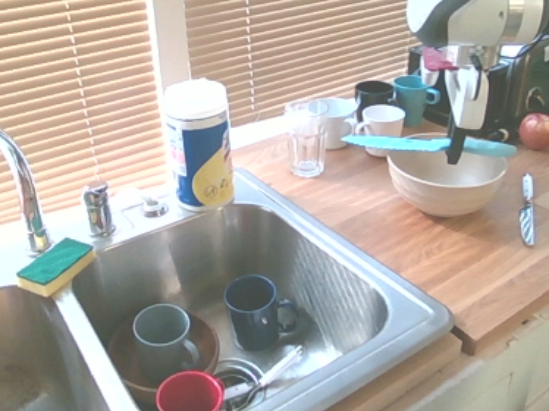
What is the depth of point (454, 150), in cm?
95.1
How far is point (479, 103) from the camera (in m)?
0.831
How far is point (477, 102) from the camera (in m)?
0.831
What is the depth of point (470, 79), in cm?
83.3
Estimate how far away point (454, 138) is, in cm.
93.9
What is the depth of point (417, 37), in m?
0.781
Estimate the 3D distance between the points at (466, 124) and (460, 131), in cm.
8.8
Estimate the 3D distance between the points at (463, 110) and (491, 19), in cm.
15.0
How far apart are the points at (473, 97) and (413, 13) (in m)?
0.161
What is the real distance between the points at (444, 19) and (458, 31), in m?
0.035
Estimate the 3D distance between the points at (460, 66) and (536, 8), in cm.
16.3
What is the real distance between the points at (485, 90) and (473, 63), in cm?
4.5
